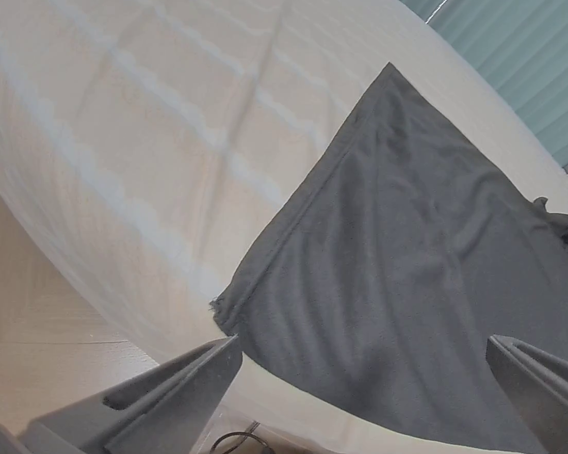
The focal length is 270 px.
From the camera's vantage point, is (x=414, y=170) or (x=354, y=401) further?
(x=414, y=170)

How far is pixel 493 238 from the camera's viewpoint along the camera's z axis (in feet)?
0.86

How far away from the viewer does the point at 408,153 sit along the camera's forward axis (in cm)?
26.6

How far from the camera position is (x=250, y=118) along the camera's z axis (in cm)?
20.9

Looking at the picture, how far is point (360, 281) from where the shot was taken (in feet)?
0.57

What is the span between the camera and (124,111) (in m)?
0.17

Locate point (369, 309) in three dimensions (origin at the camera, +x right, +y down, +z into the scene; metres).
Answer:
(0.054, 0.055, 0.167)

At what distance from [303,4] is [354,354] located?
0.51 metres

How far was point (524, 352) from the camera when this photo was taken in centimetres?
5.7

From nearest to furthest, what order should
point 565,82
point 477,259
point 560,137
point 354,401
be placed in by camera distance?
1. point 354,401
2. point 477,259
3. point 565,82
4. point 560,137

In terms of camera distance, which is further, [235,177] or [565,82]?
[565,82]

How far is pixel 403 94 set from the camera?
333 millimetres

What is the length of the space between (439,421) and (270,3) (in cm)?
52.0

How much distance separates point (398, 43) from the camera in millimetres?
483

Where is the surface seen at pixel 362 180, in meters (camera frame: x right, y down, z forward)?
(0.065, -0.040, 0.218)

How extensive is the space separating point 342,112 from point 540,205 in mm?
476

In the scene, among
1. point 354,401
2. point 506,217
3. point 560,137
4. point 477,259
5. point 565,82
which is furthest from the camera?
point 560,137

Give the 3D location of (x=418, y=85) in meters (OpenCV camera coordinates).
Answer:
(0.227, -0.254, 0.395)

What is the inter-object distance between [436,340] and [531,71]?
173.9 cm

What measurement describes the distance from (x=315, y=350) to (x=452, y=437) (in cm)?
13.3

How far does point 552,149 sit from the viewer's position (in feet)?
3.60

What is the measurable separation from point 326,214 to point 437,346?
0.429 ft

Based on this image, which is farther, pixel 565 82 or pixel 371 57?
pixel 565 82
